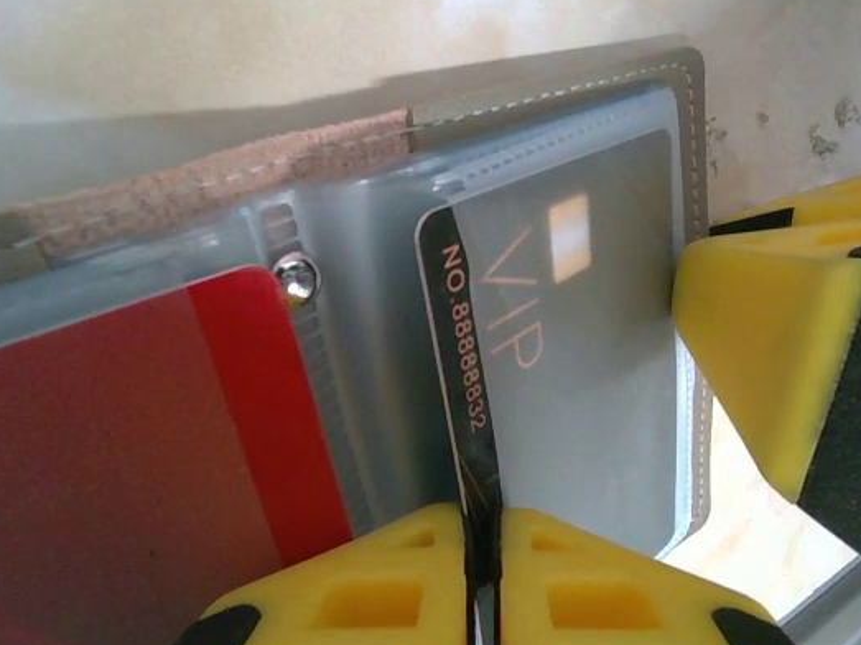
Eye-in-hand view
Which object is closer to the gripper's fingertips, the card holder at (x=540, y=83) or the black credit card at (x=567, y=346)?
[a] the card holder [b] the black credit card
[b] the black credit card
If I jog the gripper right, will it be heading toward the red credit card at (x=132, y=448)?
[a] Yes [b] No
[b] No
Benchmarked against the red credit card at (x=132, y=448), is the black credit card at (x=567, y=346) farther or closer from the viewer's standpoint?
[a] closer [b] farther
[b] farther
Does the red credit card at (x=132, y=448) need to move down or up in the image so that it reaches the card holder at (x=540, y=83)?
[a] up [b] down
[a] up
